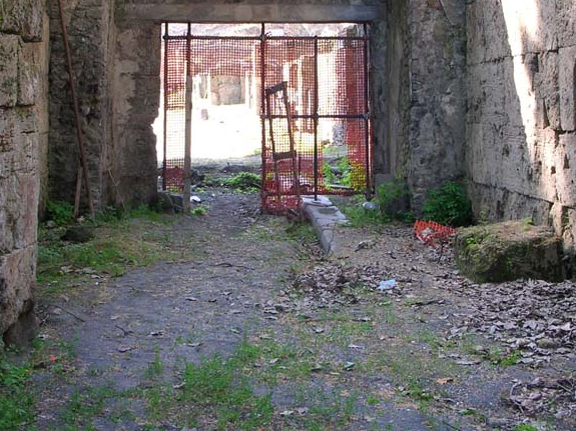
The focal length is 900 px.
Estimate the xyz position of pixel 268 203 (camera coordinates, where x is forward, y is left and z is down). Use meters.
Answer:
(12.42, 0.26, -0.17)

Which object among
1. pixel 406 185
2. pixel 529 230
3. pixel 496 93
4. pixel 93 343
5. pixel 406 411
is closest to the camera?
pixel 406 411

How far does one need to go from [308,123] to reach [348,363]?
12.1 metres

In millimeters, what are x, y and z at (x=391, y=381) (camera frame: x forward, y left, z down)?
(5004, -567, 913)

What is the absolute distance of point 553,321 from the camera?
603 centimetres

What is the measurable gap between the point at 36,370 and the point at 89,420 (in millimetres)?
839

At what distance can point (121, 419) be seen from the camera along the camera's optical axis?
4307 millimetres

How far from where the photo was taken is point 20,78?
16.4 feet

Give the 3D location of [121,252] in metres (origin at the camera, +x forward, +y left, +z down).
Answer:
(8.59, 1.59, 0.35)

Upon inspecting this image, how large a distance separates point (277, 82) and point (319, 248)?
3916 millimetres

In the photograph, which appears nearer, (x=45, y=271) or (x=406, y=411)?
(x=406, y=411)

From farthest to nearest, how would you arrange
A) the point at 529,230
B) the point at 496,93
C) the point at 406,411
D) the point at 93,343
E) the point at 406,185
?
1. the point at 406,185
2. the point at 496,93
3. the point at 529,230
4. the point at 93,343
5. the point at 406,411

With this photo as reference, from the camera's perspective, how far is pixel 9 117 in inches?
193

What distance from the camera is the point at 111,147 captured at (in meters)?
11.1

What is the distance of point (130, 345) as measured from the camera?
5.65m

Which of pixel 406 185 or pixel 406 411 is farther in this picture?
pixel 406 185

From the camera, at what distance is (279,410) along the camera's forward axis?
448 centimetres

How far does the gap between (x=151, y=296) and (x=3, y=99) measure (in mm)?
2672

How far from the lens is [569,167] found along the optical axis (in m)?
7.21

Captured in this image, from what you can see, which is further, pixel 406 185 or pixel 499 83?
pixel 406 185

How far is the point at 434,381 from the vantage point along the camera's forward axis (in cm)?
501

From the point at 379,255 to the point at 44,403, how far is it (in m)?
4.66

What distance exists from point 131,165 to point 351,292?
17.2 feet
